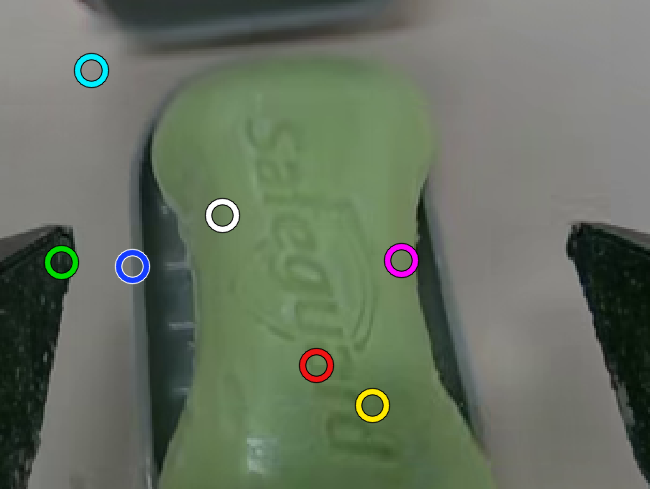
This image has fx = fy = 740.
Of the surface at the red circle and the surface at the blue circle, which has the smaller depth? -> Pretty sure it's the surface at the red circle.
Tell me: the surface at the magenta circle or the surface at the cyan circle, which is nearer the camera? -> Looks like the surface at the magenta circle.
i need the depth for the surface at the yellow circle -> Estimated at 10.2 cm.
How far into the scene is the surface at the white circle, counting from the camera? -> Looks like 11.5 cm.
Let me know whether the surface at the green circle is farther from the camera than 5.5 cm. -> yes
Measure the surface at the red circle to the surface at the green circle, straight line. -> Estimated: 3.8 cm.
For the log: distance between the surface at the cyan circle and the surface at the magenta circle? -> Roughly 8.6 cm in a straight line.
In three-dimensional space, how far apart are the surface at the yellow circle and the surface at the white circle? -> 3.7 cm or so.
